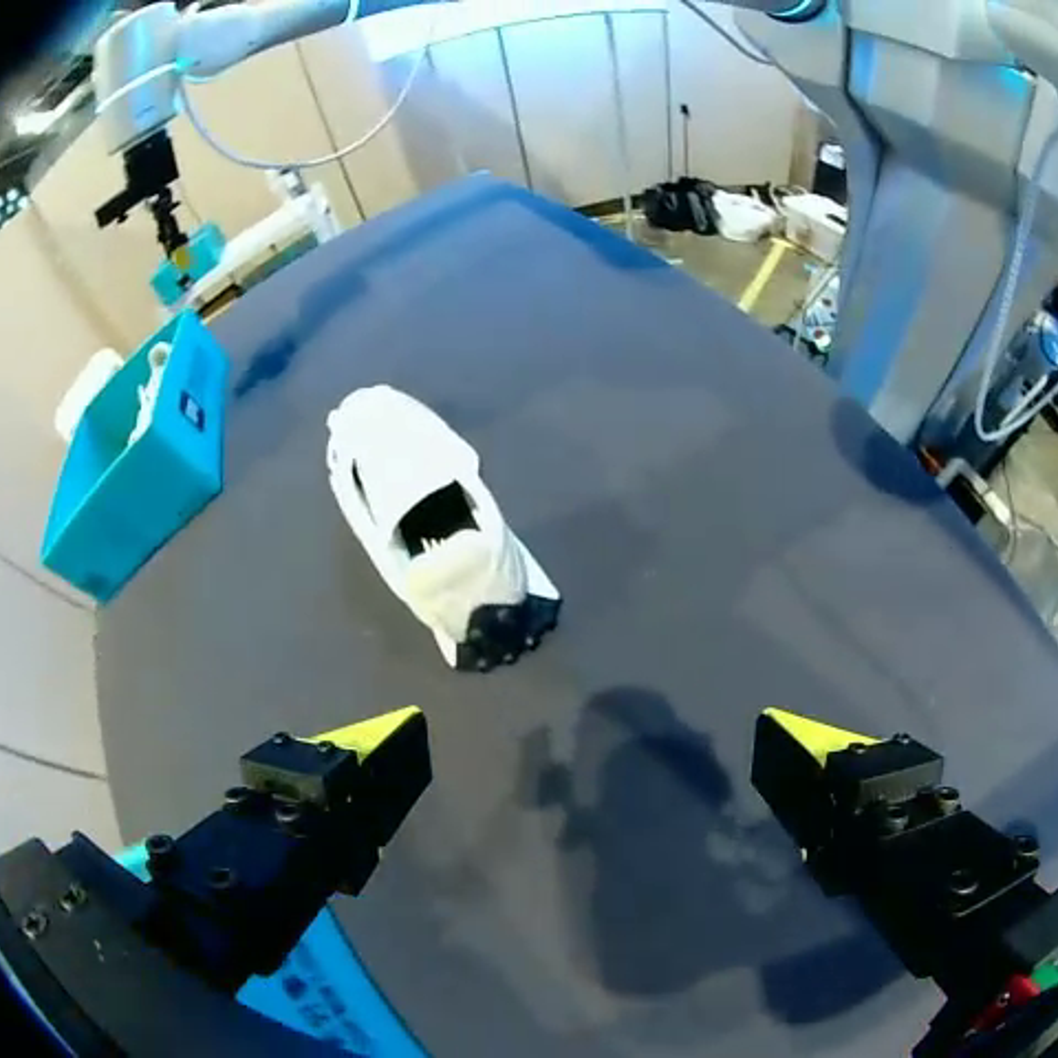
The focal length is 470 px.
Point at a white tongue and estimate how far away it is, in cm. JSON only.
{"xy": [463, 571], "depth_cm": 23.7}
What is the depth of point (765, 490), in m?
0.366
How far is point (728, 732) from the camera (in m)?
0.284
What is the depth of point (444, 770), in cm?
28.6
